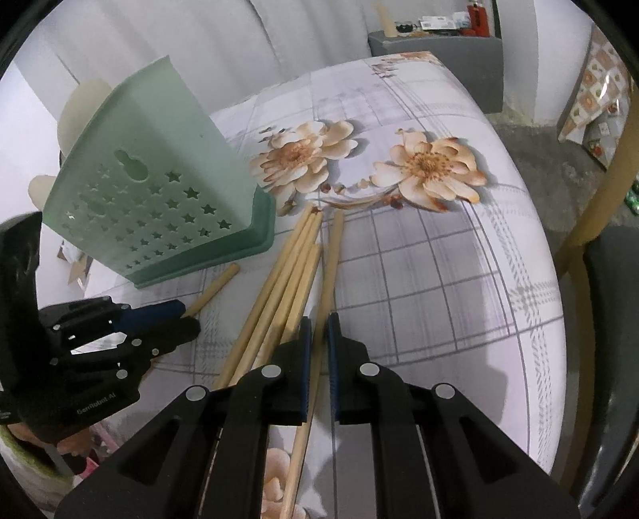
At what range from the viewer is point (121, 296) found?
0.231m

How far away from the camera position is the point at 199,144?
115mm

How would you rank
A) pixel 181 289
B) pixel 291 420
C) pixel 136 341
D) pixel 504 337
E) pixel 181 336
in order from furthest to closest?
pixel 181 289 → pixel 181 336 → pixel 136 341 → pixel 504 337 → pixel 291 420

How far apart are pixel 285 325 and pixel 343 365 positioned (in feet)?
0.190

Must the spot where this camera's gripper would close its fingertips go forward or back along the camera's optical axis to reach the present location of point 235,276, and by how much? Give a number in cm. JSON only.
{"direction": "forward", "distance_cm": 4.3}

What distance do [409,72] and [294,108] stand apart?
0.172m

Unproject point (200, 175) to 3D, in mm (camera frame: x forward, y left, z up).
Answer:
(116, 63, 47)

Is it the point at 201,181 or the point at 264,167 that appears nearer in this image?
the point at 201,181

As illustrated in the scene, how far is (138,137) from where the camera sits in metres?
0.084

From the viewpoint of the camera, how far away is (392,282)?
128 millimetres

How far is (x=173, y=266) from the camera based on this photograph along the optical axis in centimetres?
18.8

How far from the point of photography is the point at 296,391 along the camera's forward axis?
0.234ft

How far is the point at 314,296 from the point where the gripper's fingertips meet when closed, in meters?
0.021

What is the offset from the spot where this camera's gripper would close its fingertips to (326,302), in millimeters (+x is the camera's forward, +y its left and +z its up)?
(5, -4, 15)

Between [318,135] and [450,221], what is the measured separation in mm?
160

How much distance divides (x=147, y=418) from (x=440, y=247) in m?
0.255

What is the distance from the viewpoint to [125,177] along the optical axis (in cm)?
10.3

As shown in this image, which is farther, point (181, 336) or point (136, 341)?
point (181, 336)

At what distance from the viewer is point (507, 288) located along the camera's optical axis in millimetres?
100

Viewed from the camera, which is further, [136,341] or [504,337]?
[136,341]

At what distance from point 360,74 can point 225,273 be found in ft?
1.110

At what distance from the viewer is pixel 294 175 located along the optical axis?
20.4 cm

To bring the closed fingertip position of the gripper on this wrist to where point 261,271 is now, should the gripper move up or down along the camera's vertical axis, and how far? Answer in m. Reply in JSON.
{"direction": "up", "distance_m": 0.031}

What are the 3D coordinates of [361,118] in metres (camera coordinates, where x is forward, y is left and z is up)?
(0.215, -0.045, 0.146)

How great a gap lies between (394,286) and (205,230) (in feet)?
0.410

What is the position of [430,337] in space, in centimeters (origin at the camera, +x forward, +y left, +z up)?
(10.7, -5.5, -3.6)

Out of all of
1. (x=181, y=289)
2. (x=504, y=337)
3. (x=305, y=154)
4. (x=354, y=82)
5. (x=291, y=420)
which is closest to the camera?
(x=291, y=420)
